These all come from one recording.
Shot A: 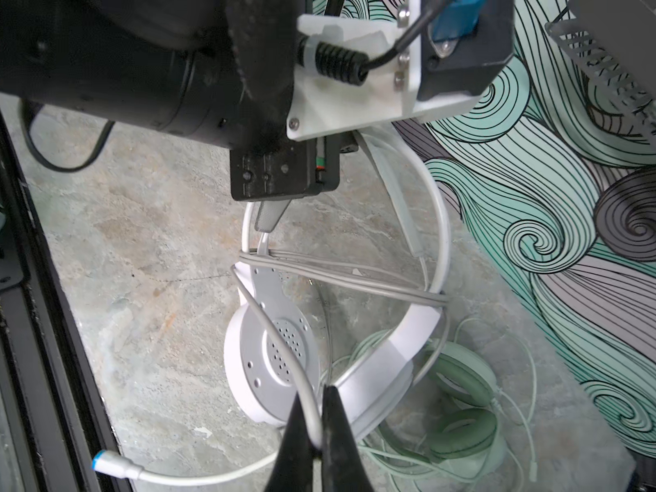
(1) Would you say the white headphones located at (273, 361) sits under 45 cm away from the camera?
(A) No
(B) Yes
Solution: B
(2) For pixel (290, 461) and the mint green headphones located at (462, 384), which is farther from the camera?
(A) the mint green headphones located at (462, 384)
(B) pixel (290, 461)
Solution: A
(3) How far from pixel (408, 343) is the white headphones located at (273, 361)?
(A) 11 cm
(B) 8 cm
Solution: A
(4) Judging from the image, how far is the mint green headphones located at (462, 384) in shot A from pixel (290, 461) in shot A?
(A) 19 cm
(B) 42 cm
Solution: B
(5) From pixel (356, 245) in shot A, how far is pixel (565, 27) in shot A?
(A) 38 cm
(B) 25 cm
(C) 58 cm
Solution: A
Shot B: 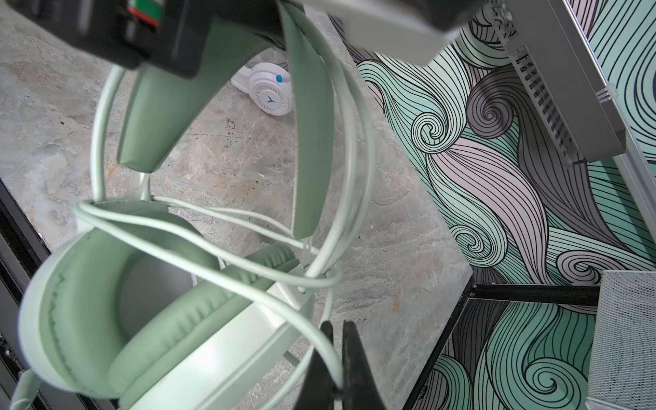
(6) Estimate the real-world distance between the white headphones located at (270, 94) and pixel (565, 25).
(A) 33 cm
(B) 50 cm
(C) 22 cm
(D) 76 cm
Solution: B
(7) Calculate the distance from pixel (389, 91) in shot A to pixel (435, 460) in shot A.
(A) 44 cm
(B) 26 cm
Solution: A
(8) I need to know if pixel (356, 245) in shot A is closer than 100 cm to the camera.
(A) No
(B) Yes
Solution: B
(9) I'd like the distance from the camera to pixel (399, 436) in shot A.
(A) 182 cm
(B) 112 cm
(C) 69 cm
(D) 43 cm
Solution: D
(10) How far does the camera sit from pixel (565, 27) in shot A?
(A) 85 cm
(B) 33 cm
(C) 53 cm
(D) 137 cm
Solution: B
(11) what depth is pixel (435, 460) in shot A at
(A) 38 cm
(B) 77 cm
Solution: A
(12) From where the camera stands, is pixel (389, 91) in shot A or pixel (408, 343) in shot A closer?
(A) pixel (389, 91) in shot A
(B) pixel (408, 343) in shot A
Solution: A
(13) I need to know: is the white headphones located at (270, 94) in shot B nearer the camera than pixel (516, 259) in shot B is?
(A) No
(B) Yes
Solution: B
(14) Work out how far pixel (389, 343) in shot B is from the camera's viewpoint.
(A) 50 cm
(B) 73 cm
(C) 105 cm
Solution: A
